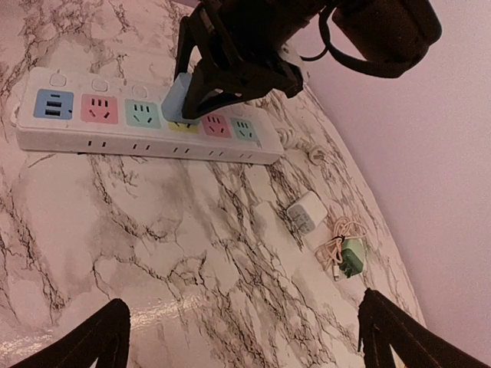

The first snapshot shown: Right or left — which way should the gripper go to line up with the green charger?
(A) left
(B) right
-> B
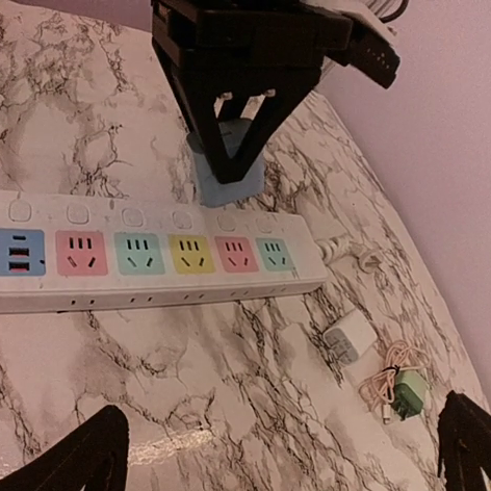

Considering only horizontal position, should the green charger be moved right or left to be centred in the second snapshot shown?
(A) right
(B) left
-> B
